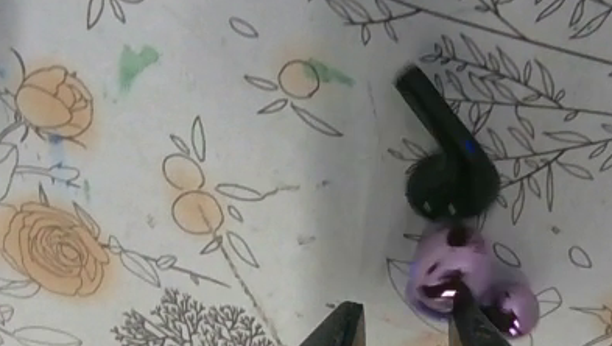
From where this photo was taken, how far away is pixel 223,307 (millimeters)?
171 millimeters
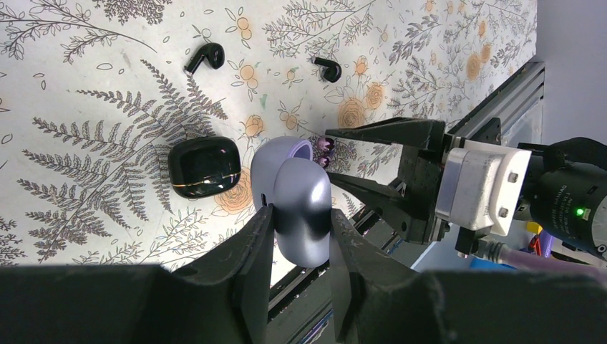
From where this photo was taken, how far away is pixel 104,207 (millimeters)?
211 millimeters
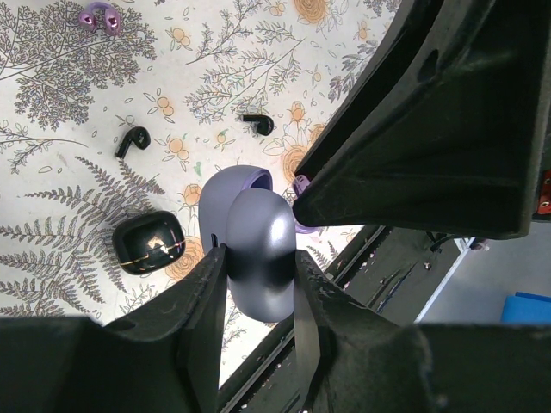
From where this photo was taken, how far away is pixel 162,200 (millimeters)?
306 millimeters
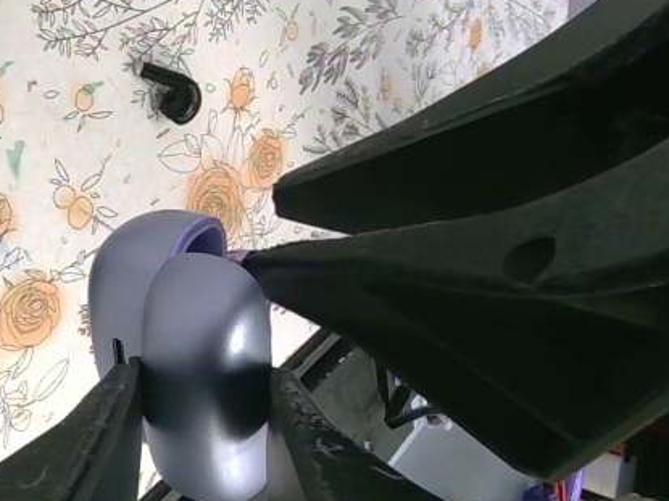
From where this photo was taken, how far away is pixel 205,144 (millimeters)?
309 millimeters
